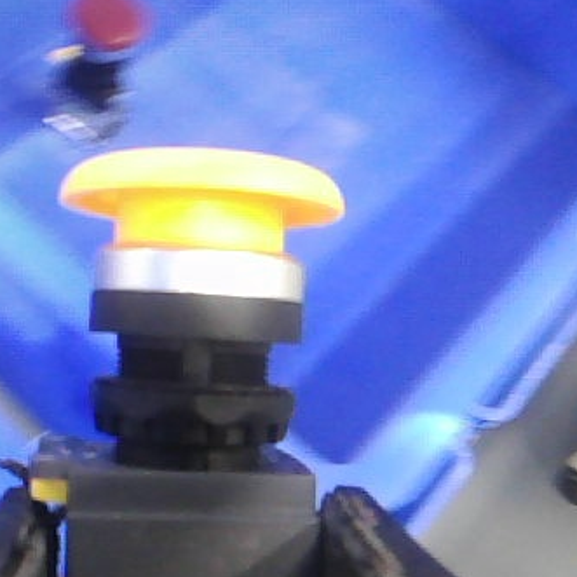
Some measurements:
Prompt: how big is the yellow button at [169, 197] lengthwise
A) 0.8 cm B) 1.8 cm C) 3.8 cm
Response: C) 3.8 cm

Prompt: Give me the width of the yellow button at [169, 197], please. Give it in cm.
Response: 1.2 cm.

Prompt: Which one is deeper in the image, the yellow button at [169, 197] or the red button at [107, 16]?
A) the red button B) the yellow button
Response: A) the red button

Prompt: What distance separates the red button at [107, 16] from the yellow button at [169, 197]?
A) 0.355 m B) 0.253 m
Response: A) 0.355 m

